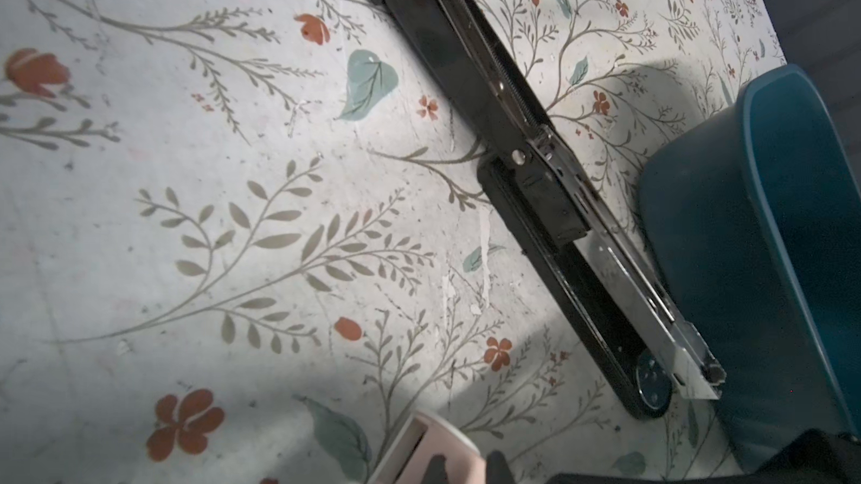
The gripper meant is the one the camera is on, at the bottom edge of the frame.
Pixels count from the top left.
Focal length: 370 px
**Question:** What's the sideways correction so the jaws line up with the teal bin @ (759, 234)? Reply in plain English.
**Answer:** Something like 139 mm right.

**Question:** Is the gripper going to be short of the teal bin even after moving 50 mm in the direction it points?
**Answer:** yes

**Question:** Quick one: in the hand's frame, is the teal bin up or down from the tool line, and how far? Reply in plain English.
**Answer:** Should be 23 mm up.

